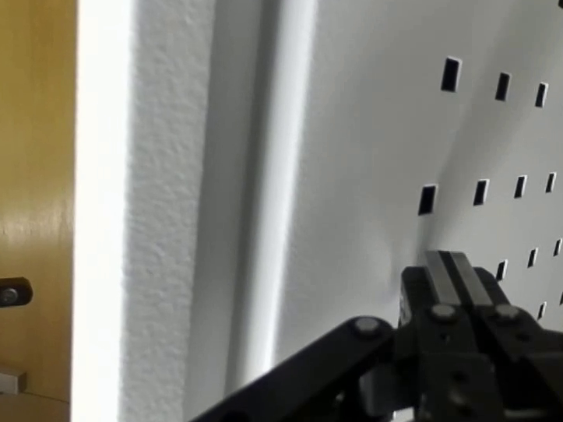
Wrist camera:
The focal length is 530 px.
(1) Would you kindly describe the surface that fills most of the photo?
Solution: It is a pale grey or white panel with rows of small cut-out holes.
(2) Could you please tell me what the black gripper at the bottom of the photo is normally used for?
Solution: Grasping and holding objects.
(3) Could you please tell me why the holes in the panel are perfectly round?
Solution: They aren't round; they're four-sided.
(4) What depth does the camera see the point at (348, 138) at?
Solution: That's 127 mm.
